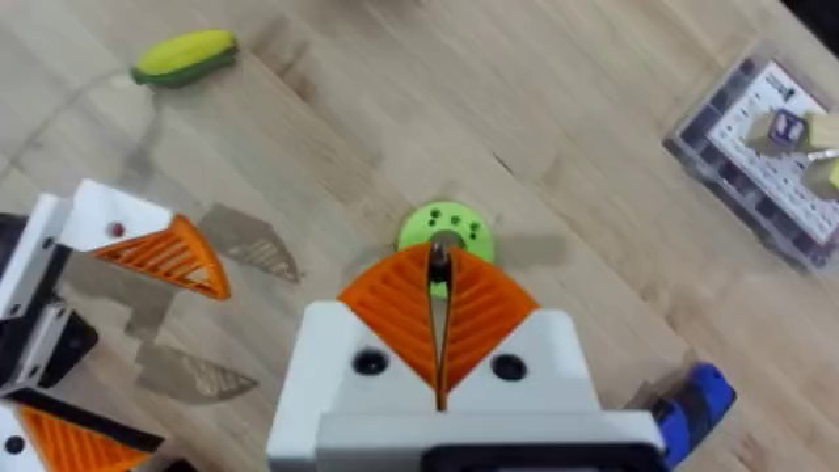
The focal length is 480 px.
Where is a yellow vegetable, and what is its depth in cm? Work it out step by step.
Position in the image: (186, 58)
Opposite edges: (131, 76), (236, 41)
Apparent size = √((236 - 131)² + (76 - 41)²) = 111 px
Actual size ≈ 9.9 cm
Depth = focal length × actual size / apparent size = 480 × 9.9 / 111 = 42.8 cm
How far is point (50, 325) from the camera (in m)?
0.28
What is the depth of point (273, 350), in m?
0.45
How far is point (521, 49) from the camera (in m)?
0.46
